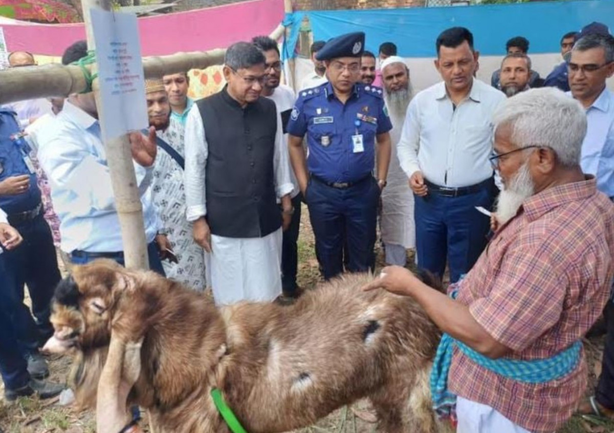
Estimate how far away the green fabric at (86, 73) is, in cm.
215.0
